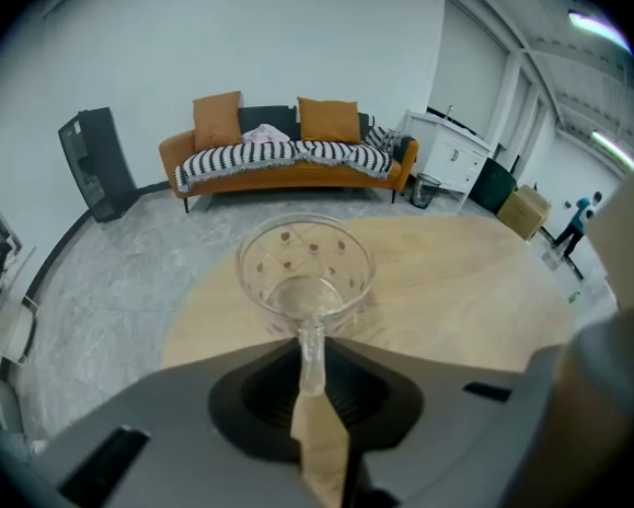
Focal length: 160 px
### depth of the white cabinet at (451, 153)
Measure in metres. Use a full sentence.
The white cabinet at (451, 153) is at a depth of 1.217 metres.

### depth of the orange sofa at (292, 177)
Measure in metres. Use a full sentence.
The orange sofa at (292, 177) is at a depth of 0.979 metres.

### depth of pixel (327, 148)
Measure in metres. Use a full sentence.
Pixel (327, 148) is at a depth of 1.010 metres.

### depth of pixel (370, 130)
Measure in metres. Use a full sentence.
Pixel (370, 130) is at a depth of 1.317 metres.

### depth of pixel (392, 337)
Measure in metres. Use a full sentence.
Pixel (392, 337) is at a depth of 0.153 metres.

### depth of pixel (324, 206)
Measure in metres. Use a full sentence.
Pixel (324, 206) is at a depth of 1.205 metres.

